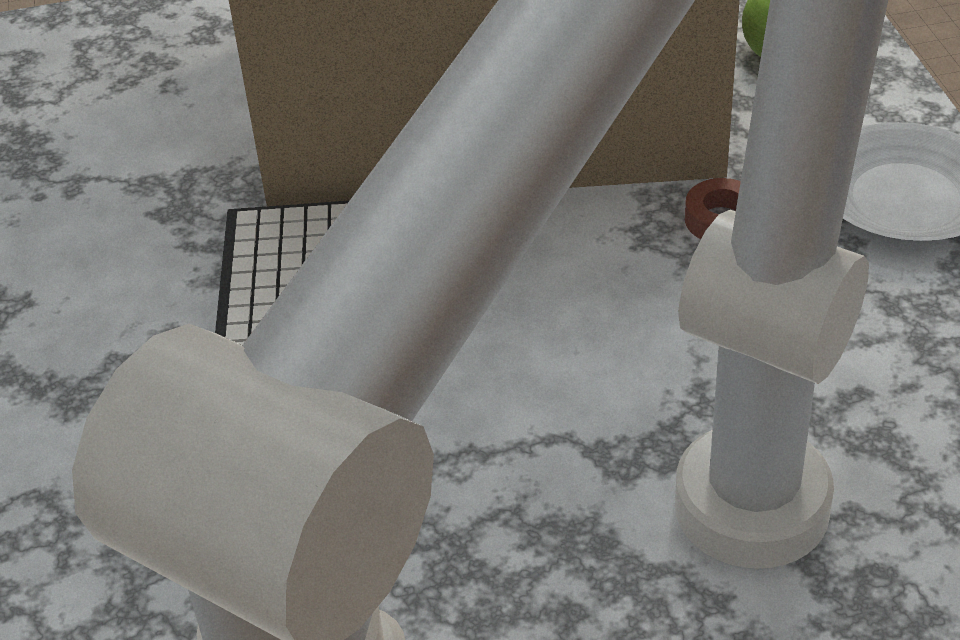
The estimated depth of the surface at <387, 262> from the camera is 51 cm.
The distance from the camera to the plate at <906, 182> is 129 cm.
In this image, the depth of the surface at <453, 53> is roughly 122 cm.
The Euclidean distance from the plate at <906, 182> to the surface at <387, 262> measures 87 cm.
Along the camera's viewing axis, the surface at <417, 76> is 123 cm out.
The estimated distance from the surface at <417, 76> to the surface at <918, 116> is 44 cm.
